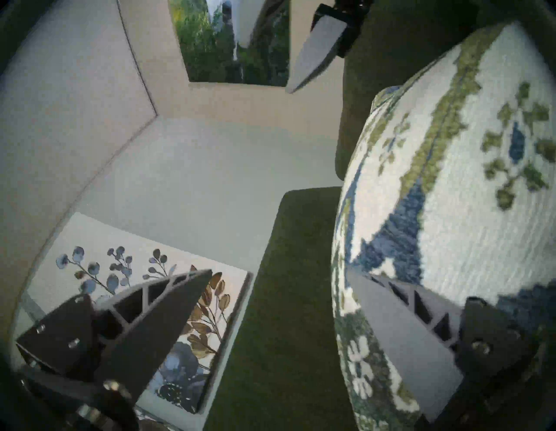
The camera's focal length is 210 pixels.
Relative to the camera, is the spot at pixel (353, 134) farther off than the spot at pixel (289, 21)? Answer in JSON.
Answer: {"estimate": false}
Tell me the distance between the spot at pixel (160, 330) and the spot at pixel (353, 134). Use centimeters. Answer in JSON.
Answer: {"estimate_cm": 55.9}
Distance of the spot at pixel (160, 330) from the lens, in centimeters? Answer in JSON.
Answer: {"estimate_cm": 7.1}
Nearer to camera: the spot at pixel (235, 212), or the spot at pixel (141, 57)? Answer in JSON.
Answer: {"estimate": "spot at pixel (235, 212)"}
I'm wondering how far the spot at pixel (313, 332) is from the spot at pixel (141, 57). Use centimeters. Answer in JSON.
Answer: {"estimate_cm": 218.6}
